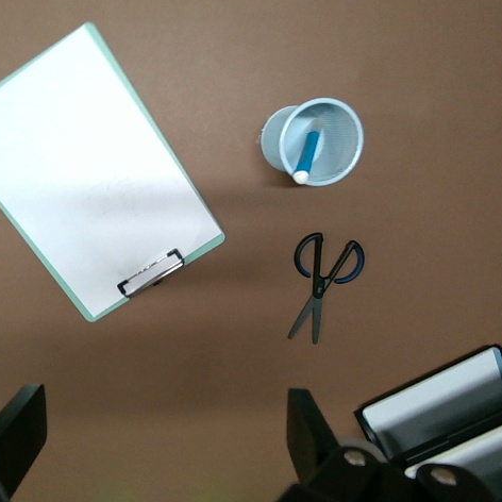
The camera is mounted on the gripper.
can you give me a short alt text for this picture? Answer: an overhead view of office supplies spread out on a plain brown surface.
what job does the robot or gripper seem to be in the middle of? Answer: it seems to be handling or tidying desk supplies, though its jaws look open and nothing is clearly being held yet.
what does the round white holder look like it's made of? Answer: white metal mesh
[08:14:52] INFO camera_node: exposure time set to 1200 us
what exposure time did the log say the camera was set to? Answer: 1200 us
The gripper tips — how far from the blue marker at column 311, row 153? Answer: roughly 353 mm
